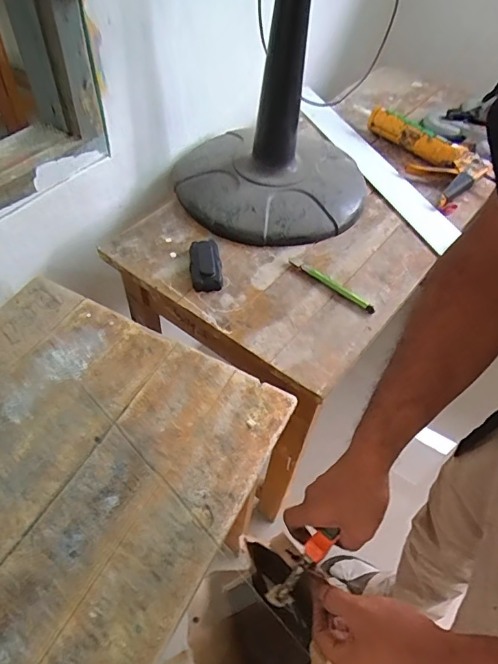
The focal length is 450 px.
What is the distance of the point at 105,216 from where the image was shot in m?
0.94

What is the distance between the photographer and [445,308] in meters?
0.41

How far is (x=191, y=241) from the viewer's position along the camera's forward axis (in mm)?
859

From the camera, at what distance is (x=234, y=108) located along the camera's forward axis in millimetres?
1121

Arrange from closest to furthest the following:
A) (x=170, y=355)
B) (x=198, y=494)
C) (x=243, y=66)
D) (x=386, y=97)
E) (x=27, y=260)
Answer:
(x=198, y=494) → (x=170, y=355) → (x=27, y=260) → (x=243, y=66) → (x=386, y=97)

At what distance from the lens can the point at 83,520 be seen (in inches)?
19.65

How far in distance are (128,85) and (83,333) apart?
0.51 m

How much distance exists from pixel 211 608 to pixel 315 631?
0.416 feet

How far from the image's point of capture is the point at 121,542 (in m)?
0.49

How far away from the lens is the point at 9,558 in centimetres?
46.9

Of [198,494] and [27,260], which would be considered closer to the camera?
[198,494]

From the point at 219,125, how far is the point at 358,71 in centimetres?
70.8

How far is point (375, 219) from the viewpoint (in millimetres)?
931

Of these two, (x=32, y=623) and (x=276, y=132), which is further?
(x=276, y=132)

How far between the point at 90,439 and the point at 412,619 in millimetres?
404

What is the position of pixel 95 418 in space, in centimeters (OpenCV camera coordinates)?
(-20.2, 11.4, 58.1)

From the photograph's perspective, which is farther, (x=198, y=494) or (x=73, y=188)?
(x=73, y=188)

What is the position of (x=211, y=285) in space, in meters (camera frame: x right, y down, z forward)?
(-0.065, -0.078, 0.778)

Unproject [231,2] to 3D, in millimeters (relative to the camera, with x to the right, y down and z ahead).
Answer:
(-39, -695, 1007)

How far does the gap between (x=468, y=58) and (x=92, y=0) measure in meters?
1.11

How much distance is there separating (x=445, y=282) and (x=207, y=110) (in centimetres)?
85.0

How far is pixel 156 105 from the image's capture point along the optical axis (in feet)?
3.16

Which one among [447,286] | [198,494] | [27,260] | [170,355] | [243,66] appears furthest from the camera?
[243,66]
